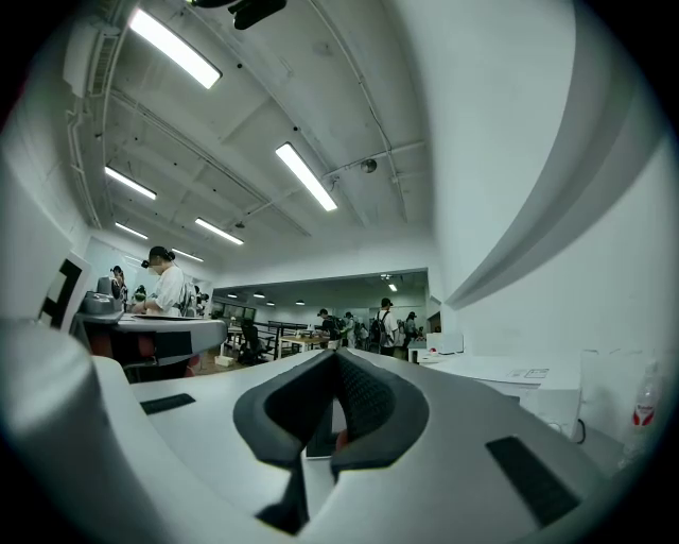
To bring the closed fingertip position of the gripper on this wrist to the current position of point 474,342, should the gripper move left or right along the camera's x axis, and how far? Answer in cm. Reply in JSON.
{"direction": "right", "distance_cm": 138.1}

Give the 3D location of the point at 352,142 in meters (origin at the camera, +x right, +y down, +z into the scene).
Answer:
(0.196, -1.615, 1.751)

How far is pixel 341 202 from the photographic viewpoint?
111.28 inches

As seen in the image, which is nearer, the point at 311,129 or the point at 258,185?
the point at 311,129

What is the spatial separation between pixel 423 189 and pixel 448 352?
7.480 feet

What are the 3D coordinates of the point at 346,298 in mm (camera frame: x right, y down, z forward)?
(287, 942, 5115)

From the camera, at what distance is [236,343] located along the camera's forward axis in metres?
4.09

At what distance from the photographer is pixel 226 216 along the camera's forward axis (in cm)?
369.7

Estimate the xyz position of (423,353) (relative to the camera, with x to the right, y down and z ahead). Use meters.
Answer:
(1.122, 1.098, 1.802)

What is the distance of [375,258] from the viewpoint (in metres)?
3.06

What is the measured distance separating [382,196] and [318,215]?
1.39 meters

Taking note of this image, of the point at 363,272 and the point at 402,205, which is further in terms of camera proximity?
the point at 363,272

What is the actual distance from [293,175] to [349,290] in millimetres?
3724

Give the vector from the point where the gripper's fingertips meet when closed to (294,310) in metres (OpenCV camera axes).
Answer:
(-1.465, 1.382, 5.192)

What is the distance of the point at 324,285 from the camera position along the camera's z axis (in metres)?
5.38

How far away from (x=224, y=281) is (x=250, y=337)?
12.951ft

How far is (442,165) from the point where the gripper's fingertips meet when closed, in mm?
1671

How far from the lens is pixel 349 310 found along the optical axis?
16.339 ft

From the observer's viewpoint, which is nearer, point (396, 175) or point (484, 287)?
point (484, 287)

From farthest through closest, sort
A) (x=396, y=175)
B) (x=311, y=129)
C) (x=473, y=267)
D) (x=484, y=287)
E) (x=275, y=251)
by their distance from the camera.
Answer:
(x=275, y=251) > (x=396, y=175) > (x=311, y=129) > (x=484, y=287) > (x=473, y=267)

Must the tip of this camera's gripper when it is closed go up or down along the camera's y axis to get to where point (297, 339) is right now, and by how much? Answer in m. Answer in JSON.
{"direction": "down", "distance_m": 1.539}

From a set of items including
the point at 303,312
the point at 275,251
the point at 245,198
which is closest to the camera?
the point at 245,198

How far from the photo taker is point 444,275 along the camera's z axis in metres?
2.04

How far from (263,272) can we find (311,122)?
397.1cm

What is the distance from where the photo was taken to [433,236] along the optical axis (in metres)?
2.53

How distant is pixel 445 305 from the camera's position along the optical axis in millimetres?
2230

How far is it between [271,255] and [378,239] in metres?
3.12
